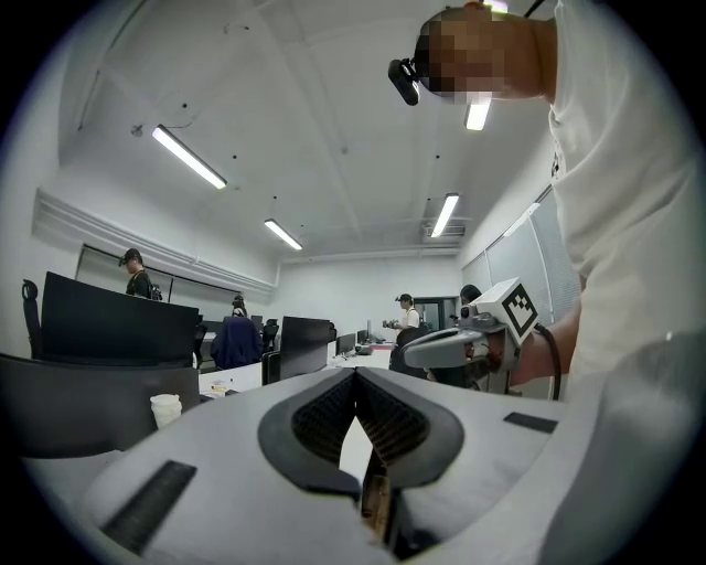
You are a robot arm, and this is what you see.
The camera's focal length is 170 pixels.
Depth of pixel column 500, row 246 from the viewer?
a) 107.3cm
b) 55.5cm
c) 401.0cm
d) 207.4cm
d)

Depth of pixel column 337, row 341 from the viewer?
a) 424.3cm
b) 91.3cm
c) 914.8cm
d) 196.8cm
d)

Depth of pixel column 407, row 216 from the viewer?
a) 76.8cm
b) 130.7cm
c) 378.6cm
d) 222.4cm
c)

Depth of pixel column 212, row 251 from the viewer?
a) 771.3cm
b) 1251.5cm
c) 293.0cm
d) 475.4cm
c)

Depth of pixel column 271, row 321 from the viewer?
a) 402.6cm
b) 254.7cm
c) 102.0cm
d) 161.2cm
a)

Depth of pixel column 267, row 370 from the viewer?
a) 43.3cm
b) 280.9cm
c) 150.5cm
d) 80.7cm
d)

